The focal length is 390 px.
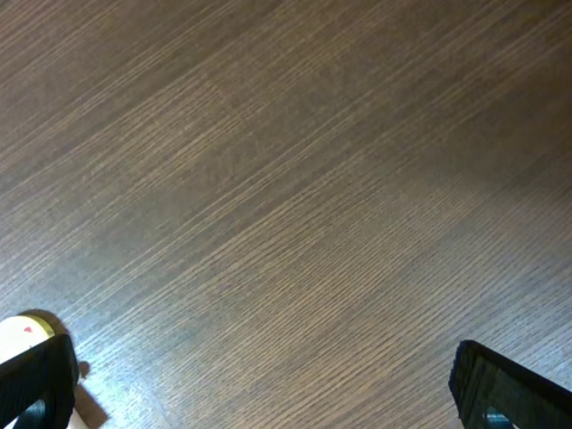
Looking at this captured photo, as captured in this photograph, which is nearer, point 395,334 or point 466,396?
point 466,396

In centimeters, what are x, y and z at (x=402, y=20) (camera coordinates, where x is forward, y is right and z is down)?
(27.6, 8.2, -13.8)

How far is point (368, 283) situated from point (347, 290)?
0.050 feet

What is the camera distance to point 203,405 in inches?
10.46

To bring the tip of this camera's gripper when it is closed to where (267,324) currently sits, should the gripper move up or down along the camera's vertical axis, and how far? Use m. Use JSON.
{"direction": "down", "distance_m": 0.042}

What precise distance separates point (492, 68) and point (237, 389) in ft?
0.932

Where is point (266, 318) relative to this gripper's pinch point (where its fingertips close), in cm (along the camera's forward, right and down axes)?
(17.3, -1.0, 3.8)

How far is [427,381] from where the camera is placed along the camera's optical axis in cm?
26.2

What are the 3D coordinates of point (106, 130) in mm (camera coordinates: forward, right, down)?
(279, -132, -62)

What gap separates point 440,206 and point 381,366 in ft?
0.378

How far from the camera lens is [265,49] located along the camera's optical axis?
0.278 meters

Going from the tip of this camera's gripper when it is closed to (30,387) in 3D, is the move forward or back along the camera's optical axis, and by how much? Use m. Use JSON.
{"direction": "back", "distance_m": 0.021}

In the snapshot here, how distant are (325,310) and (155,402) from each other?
13.6 centimetres

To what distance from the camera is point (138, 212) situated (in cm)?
27.5

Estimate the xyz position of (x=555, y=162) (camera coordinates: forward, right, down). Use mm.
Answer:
(267, 182, -35)

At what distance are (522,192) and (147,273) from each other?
26.5 cm

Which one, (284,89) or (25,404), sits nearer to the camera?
(25,404)

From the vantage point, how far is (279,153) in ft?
0.898

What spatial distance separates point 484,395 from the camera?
0.083 meters

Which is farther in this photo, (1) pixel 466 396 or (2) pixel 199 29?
(2) pixel 199 29

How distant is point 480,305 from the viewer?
263 mm

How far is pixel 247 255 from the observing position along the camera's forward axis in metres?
0.270

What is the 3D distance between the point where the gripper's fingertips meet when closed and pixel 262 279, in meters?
0.175

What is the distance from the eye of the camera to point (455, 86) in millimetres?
272

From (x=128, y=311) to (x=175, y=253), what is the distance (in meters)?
0.054
